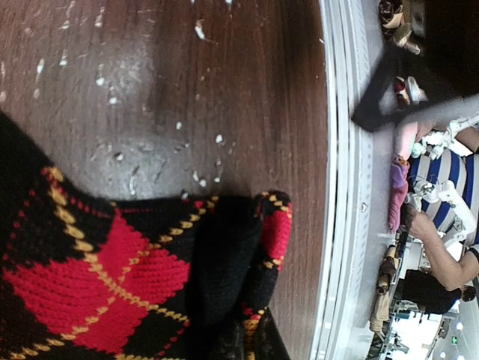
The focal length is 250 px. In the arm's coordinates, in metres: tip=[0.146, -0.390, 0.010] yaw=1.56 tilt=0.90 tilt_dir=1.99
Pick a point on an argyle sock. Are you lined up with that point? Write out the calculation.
Argyle sock: pixel (159, 277)
Spot straight below the gripper: (229, 309)
Offset right in the image ≈ -0.036 m
Offset up in the image ≈ 0.031 m
Image right, in the arm's axes = (cos(yaw), sin(yaw)) = (cos(1.56), sin(1.56)) = (0.011, 1.000)
Image up, in the arm's axes = (-sin(yaw), cos(yaw)) = (-1.000, 0.011)
Move = offset right × image right + offset up × image up = -0.036 × (0.011, 1.000) + 0.031 × (-1.000, 0.011) = (-0.031, -0.036) m
New position = tip + move = (0.146, -0.390) + (-0.031, -0.036) = (0.115, -0.426) m
Length of the move = √((-0.031)² + (-0.036)²) = 0.048 m
Lined up (within 0.02 m)? 0.048 ≥ 0.02, so no
